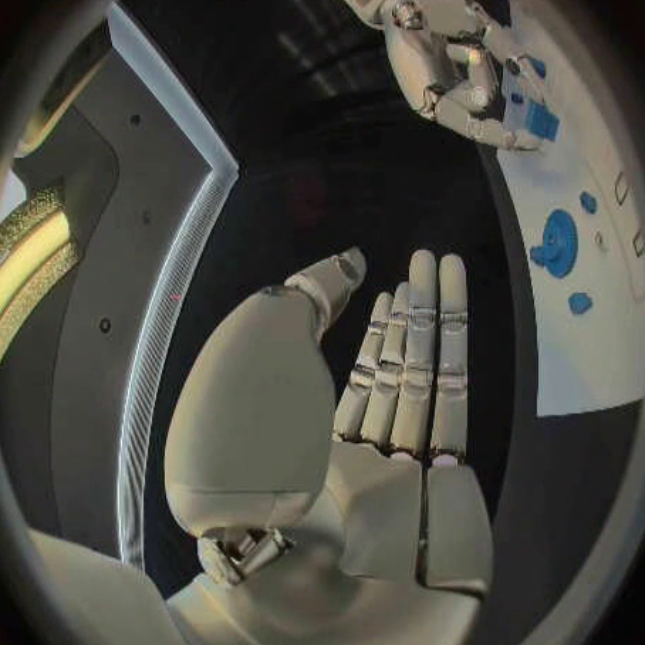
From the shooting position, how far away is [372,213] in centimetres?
74.9

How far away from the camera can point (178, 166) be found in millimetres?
1131

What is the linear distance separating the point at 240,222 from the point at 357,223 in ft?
2.593

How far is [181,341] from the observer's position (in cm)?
104.2

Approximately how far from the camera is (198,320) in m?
1.019

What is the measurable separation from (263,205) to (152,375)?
3.886 ft

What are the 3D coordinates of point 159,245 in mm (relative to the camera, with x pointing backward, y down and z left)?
(-1075, -465, 1194)

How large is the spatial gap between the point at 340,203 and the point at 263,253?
43.0 cm

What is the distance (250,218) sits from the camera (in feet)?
3.582

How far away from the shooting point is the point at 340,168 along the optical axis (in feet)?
2.965

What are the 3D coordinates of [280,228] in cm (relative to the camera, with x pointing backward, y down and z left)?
(-94.9, -39.5, 21.7)

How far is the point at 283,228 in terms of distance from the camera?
3.082 feet

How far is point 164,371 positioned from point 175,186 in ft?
3.790

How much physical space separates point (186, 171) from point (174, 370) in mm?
1301

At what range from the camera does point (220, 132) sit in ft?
4.362

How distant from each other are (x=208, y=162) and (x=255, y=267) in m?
1.231

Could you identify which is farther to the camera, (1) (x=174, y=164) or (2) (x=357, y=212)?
(1) (x=174, y=164)

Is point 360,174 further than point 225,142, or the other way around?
point 225,142

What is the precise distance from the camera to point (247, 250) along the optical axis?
39.50 inches

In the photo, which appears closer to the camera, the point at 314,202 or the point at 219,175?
the point at 314,202

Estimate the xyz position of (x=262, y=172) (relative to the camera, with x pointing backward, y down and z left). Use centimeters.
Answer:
(-122.7, -89.0, 44.2)
